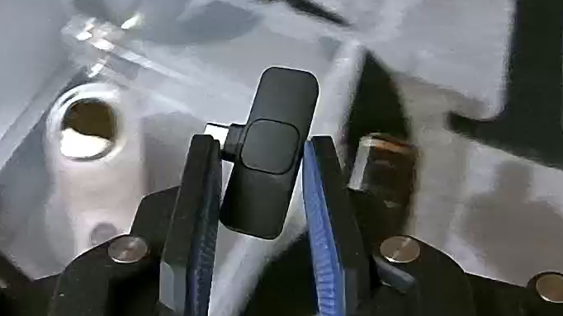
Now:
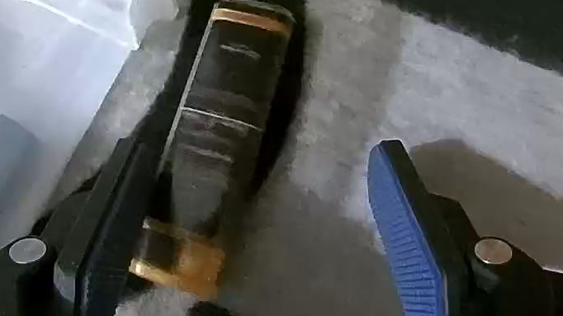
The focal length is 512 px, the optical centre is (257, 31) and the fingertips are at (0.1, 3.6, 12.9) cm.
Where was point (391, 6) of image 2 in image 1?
[460, 136]
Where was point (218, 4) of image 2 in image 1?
[367, 136]
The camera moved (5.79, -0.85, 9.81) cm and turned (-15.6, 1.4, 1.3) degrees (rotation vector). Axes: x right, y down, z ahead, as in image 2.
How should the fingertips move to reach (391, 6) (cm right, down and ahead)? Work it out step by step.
In image 1: (460, 136)
Lens distortion: too large to triangulate
Depth ≈ 15.6 cm
Right of the camera = (x − centre x) × depth / focal length = (391 − 257) × 15.6 / 512 = 4.1 cm
Down from the camera = (y − centre y) × depth / focal length = (6 − 31) × 15.6 / 512 = -0.8 cm
Offset = (right, down, depth) − fingertips = (4.1, -0.8, 15.6) − (0.1, 3.6, 12.9) = (4.0, -4.4, 2.7) cm
Between the fingers? no
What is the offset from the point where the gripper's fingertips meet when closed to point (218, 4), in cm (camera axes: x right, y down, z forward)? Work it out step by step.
In image 1: (367, 136)
Lens distortion: small
Without the rotation = (367, 136) rotated by (15.6, -1.4, -1.3) degrees = (353, -7)
Shift in x = 353 − 218 = 135 px
Pixels from centre = 353 − 257 = 96 px
Depth = (focal length × move right − pixels from centre × move ahead) / shift = (512 × 5.79 − 96 × 9.81) / 135 = (2964.48 − 941.76) / 135 = 2022.72 / 135 = 15.0 cm
Right of the camera = (x − centre x) × depth / focal length = (218 − 257) × 15.0 / 512 = -1.1 cm
Down from the camera = (y − centre y) × depth / focal length = (4 − 31) × 15.0 / 512 = -0.8 cm
Offset = (right, down, depth) − fingertips = (-1.1, -0.8, 15.0) − (0.1, 3.6, 12.9) = (-1.2, -4.4, 2.1) cm
Between the fingers? no
